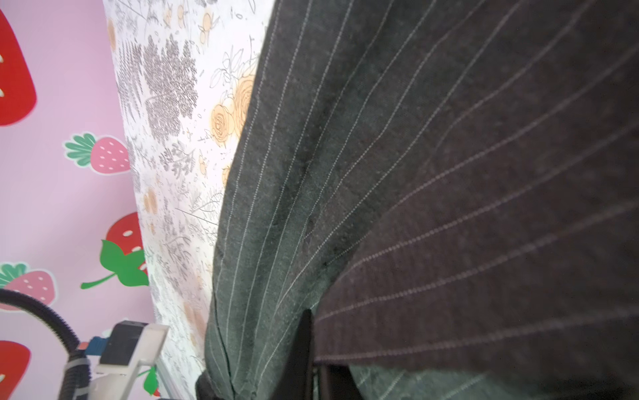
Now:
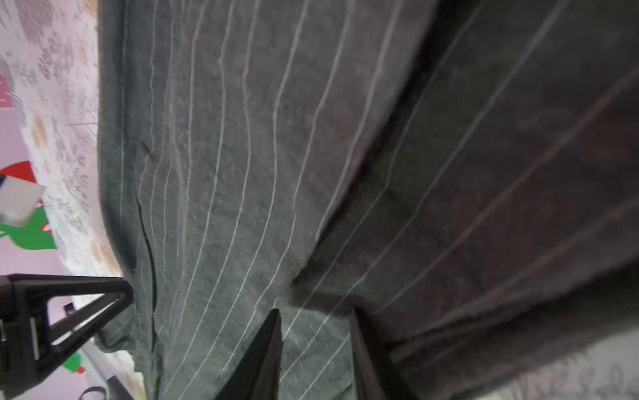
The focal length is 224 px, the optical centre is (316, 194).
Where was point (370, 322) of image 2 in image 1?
moved
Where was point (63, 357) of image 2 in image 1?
moved
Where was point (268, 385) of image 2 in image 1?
on the gripper
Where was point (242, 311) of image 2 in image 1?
out of view
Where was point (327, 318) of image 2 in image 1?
out of view
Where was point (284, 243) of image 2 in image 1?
out of view
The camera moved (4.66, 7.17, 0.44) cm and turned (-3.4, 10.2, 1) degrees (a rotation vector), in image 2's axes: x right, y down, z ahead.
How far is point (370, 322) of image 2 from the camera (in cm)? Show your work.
Match in image 1: it moved, so can't triangulate
Estimated depth ~ 8.7 cm
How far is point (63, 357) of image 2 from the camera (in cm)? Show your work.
Match in image 1: it moved, so can't triangulate
Estimated depth ~ 14.3 cm
